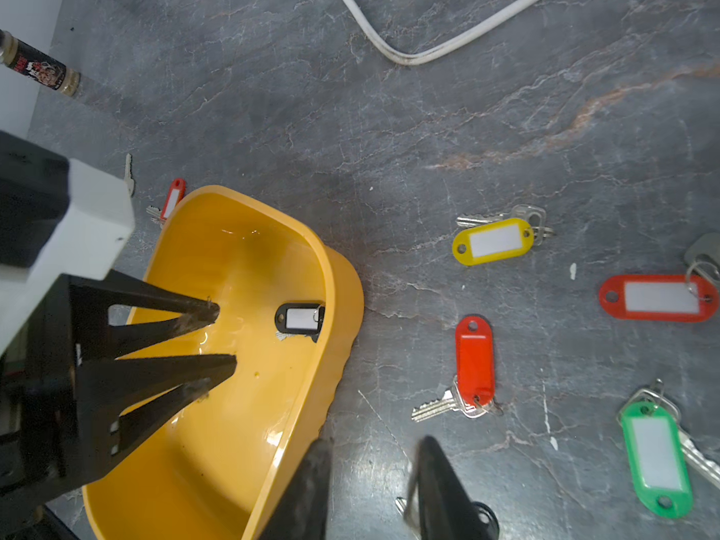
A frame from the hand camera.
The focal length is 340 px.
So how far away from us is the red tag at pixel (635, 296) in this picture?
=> 7.1 in
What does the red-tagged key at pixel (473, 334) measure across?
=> 0.9 in
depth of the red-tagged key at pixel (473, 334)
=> 8.4 in
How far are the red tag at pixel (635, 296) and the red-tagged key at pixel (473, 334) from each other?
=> 3.4 in
